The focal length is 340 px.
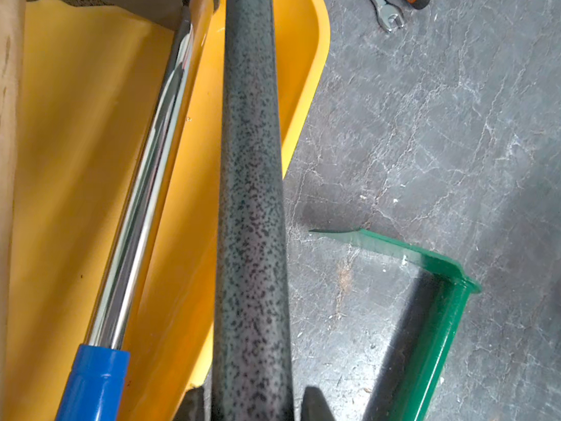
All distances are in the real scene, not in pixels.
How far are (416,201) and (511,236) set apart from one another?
0.099m

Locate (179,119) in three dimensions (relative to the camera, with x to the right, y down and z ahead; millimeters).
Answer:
(-59, -49, 196)

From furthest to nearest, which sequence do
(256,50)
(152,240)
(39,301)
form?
(39,301) → (152,240) → (256,50)

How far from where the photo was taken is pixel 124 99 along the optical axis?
0.247 meters

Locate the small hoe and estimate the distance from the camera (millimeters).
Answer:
[251,241], 95 millimeters

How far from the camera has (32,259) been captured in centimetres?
21.4

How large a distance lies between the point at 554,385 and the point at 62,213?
423mm

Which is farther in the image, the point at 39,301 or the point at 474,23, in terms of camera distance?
the point at 474,23

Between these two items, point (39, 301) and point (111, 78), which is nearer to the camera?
point (39, 301)

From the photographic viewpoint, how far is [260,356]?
0.265ft

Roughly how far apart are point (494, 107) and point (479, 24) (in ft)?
0.262

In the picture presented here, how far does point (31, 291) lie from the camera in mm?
211

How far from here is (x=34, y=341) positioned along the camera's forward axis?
0.680 feet

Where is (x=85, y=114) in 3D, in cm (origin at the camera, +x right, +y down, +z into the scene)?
(-14.1, -6.5, 23.8)

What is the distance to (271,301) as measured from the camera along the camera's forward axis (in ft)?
0.290

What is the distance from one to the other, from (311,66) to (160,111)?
0.096m

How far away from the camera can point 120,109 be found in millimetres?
245

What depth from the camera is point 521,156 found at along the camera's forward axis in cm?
34.7
